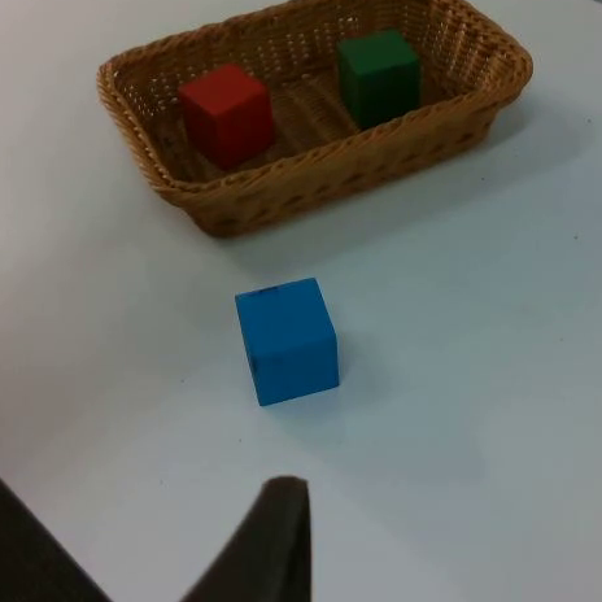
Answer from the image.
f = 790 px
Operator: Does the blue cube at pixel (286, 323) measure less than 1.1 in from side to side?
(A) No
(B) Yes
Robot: (A)
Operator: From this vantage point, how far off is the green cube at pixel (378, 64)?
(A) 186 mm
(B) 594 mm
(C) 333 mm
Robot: (B)
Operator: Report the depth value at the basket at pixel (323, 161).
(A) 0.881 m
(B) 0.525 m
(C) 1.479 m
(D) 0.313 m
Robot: (B)
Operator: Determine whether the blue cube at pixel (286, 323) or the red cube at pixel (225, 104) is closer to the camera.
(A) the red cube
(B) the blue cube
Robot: (B)
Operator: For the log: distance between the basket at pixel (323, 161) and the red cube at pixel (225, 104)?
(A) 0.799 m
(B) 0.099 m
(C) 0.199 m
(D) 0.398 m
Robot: (B)
